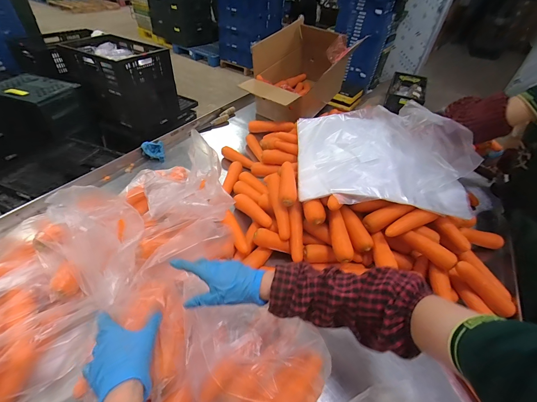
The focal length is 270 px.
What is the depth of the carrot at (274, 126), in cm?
110.2
